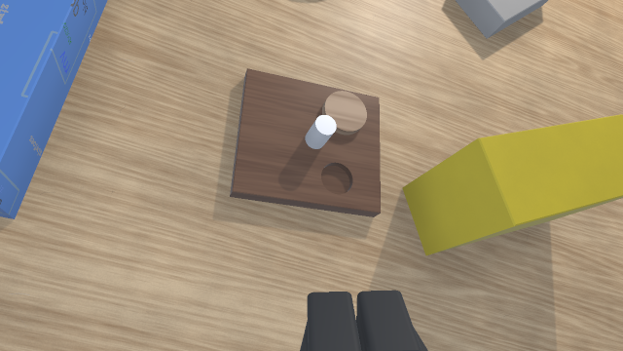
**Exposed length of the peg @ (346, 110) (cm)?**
about 0.6 centimeters

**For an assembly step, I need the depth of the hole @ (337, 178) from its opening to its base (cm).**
about 0.6 centimeters

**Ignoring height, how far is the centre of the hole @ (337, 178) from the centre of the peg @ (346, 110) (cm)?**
about 5.1 centimeters

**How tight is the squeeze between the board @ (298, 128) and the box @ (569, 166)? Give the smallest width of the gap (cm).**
about 2.3 centimeters

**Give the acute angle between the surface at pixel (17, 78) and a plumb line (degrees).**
about 90°

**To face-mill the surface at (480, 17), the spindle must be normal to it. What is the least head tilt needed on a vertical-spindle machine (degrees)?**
about 90°

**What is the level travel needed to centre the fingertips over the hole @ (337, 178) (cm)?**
about 11.9 centimeters

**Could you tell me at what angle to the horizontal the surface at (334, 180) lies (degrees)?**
about 0°

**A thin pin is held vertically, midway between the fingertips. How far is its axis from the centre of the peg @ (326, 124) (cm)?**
about 13.7 centimeters

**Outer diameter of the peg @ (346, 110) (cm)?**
about 3.3 centimeters

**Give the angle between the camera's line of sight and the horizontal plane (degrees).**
about 63°

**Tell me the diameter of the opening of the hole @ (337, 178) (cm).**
about 2.3 centimeters

